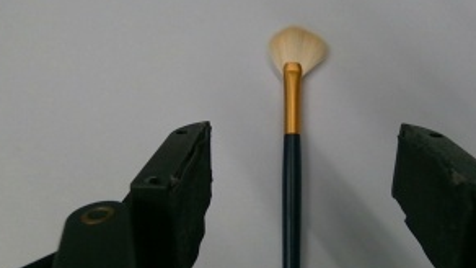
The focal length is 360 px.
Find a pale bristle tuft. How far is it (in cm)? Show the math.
Position in the image: (295, 44)
Edge pixels: (269, 48), (324, 52)
Size in the image = sqrt((324 - 269)^2 + (52 - 48)^2) = 55 px
Real size: about 2.8 cm
Depth = focal length * real size / size in the image = 360 * 2.8 / 55 = 18.3 cm
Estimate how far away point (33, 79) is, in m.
0.196
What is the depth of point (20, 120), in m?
0.188
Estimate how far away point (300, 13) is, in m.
0.184
